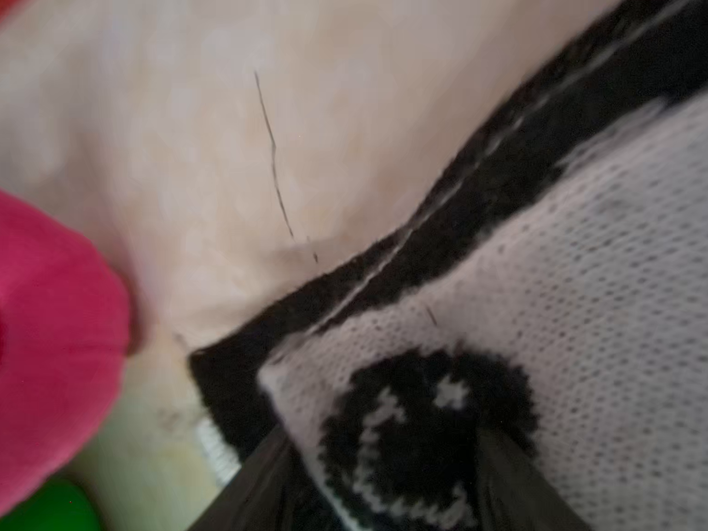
fingertip plane to the pink-and-white plush toy located at (31,358) = 2.7 cm.
wrist-cam end effector alignment to the pink-and-white plush toy located at (31,358) = Left by 13.2 cm, then up by 0.9 cm.
